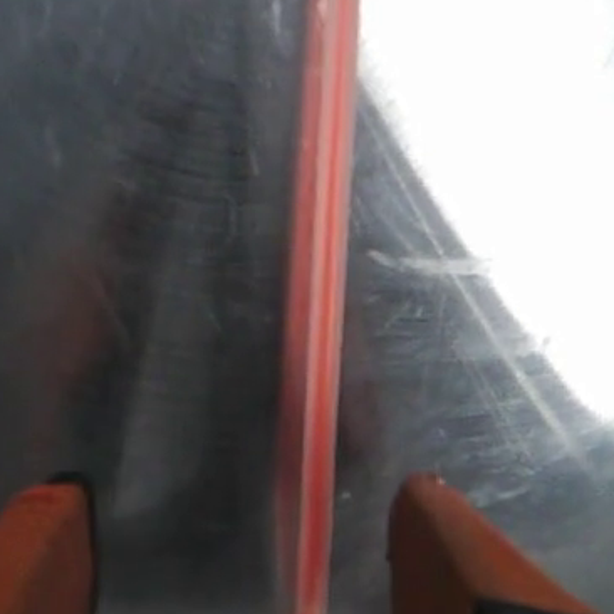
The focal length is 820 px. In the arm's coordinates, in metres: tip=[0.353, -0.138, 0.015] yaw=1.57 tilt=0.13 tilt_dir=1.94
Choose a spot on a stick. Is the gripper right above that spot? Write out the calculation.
Stick: pixel (316, 334)
Spot straight below the gripper: (237, 461)
Gap right in the image ≈ 0.013 m
Gap up in the image ≈ 0.022 m
Image right, in the arm's axes = (cos(yaw), sin(yaw)) = (cos(1.57), sin(1.57)) = (0.001, 1.000)
Image up, in the arm's axes = (-sin(yaw), cos(yaw)) = (-1.000, 0.001)
Move = gap right * image right + gap up * image up = 0.013 * (0.001, 1.000) + 0.022 * (-1.000, 0.001) = (-0.022, 0.013) m
Target = tip + move = (0.353, -0.138) + (-0.022, 0.013) = (0.331, -0.125) m
Distance to move = sqrt((-0.022)^2 + 0.013^2) = 0.026 m
Lined up (within 0.02 m)? 0.026 >= 0.02, so no
